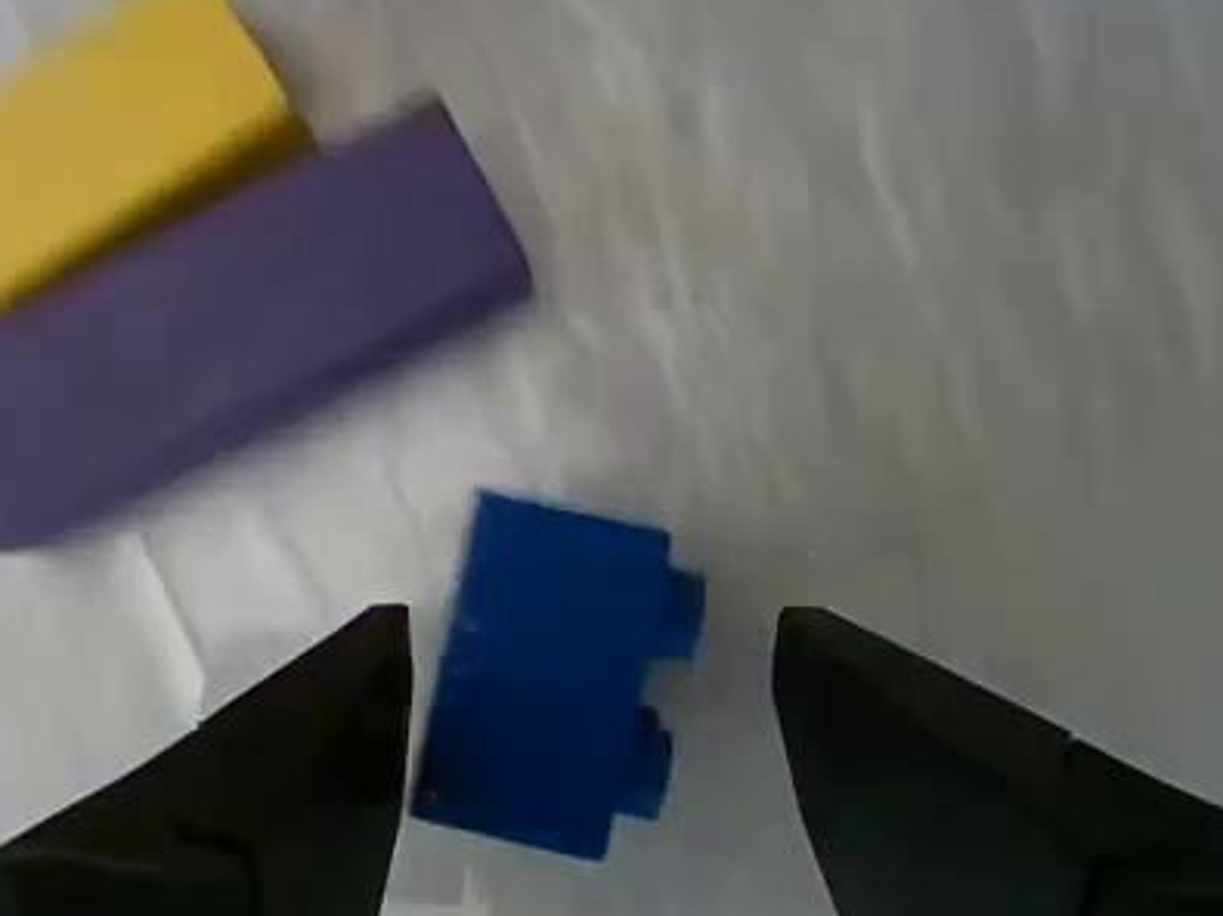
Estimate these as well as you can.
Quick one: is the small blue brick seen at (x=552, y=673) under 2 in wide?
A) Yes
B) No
A

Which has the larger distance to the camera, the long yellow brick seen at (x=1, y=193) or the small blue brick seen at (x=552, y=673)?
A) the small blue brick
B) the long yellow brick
B

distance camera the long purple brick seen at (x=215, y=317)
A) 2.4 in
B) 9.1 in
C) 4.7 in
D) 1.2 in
C

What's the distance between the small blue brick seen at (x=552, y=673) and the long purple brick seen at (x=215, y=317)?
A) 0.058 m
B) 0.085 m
A

